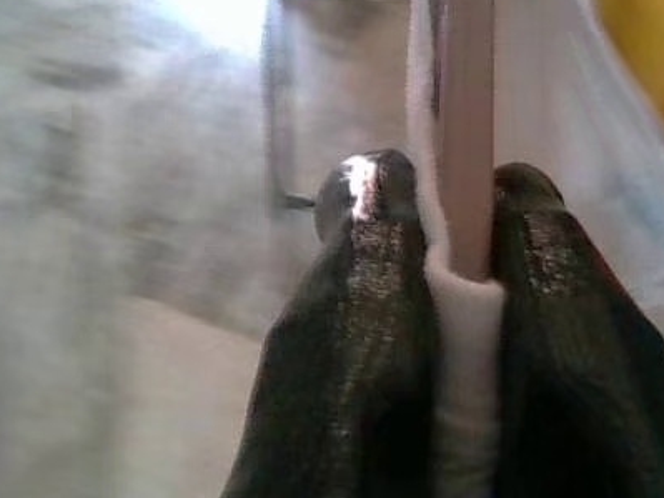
> How far away from the viewer does the surface at x=458, y=475 sit? Give it in centimetres. Reply in plain English.
Looking through the camera, the surface at x=458, y=475 is about 6.7 centimeters away.
> Which one is closer up, the surface at x=448, y=70 or the surface at x=50, y=212? Reply in plain English.
Looking at the surface at x=448, y=70 and the surface at x=50, y=212, what sits nearer the lens is the surface at x=448, y=70.
> In terms of distance from the camera, by what margin does the surface at x=142, y=487 exceed the surface at x=478, y=463? Give it in centimetres. Reply in plain English.
In this image, the surface at x=142, y=487 is behind the surface at x=478, y=463 by roughly 75.7 centimeters.
> How far back from the lens is the surface at x=481, y=149? Give it in centimetres. Reply in plain English.
Along the camera's viewing axis, the surface at x=481, y=149 is 7.3 centimeters out.
> Depth to the surface at x=495, y=240, please. Give it in centimetres. Reply in plain English.
The surface at x=495, y=240 appears at a camera distance of 7.2 centimeters.
> How much distance lies between the surface at x=478, y=463 and the surface at x=50, y=212, point to point? Give it in centimetres. Reply in plain English.
The surface at x=478, y=463 and the surface at x=50, y=212 sit about 108.0 centimeters from each other.
> Distance from the surface at x=495, y=240 to the surface at x=481, y=149? Give it in centimetres. Reply in plain English.
The distance separating the surface at x=481, y=149 and the surface at x=495, y=240 is roughly 1.0 centimeters.
